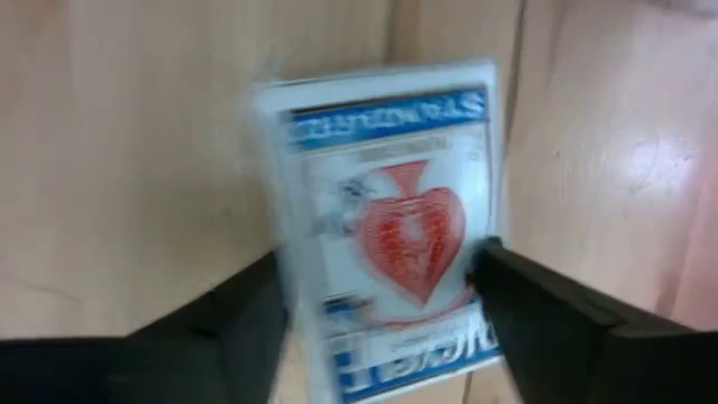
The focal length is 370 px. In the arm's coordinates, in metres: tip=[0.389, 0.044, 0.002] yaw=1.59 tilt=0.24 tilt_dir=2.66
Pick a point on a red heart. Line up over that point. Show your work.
Red heart: pixel (411, 233)
Going straight down, the gripper lands at: (392, 260)
Error right in the image ≈ 0.002 m
Error up in the image ≈ 0.011 m
Image right, in the arm's axes = (cos(yaw), sin(yaw)) = (cos(1.59), sin(1.59)) = (-0.019, 1.000)
Image up, in the arm's axes = (-sin(yaw), cos(yaw)) = (-1.000, -0.019)
Move = error right × image right + error up × image up = 0.002 × (-0.019, 1.000) + 0.011 × (-1.000, -0.019) = (-0.011, 0.002) m
Goal = tip + move = (0.389, 0.044) + (-0.011, 0.002) = (0.378, 0.046) m
Distance to move = √((-0.011)² + 0.002²) = 0.011 m
Already lined up (within 0.02 m)? 0.011 < 0.02, so yes
